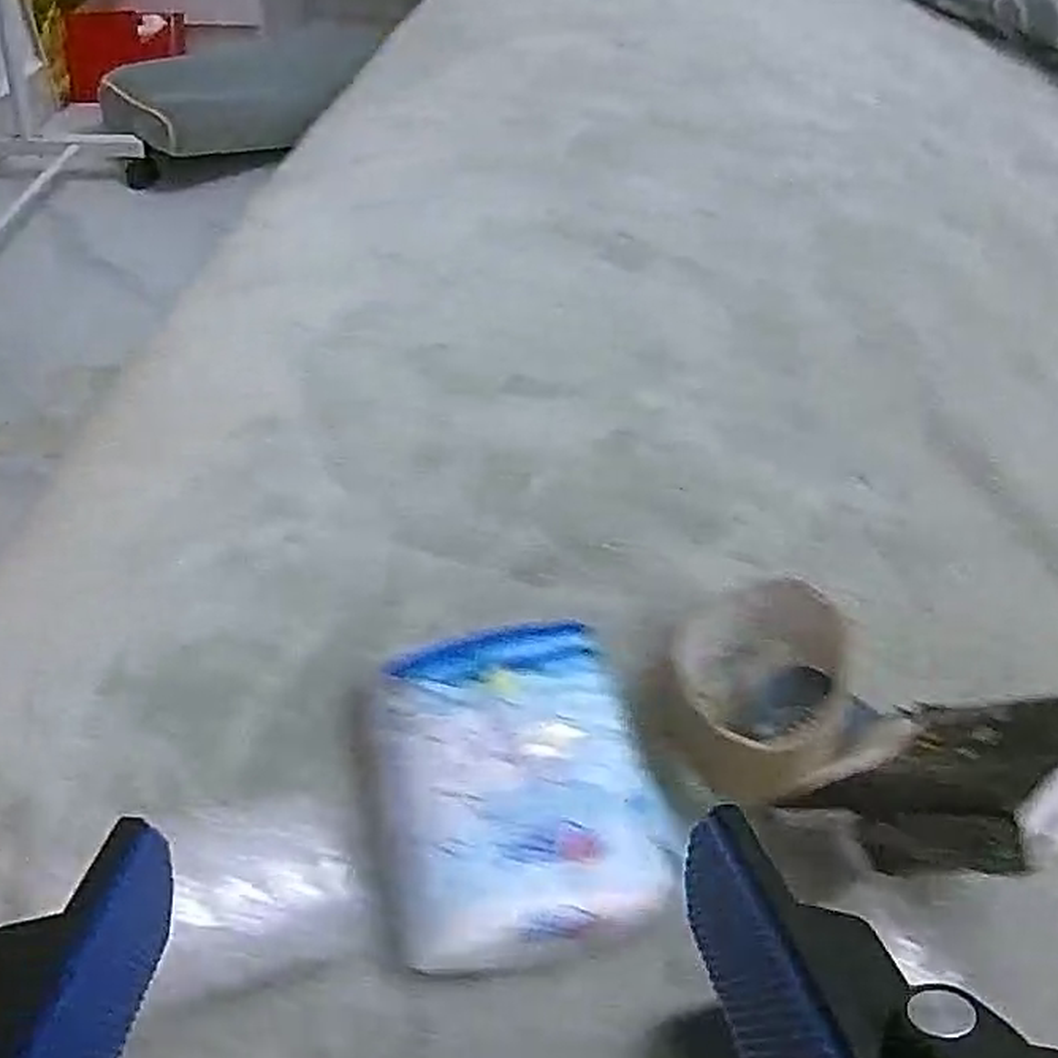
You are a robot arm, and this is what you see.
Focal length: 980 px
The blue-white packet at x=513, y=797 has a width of 6 cm.
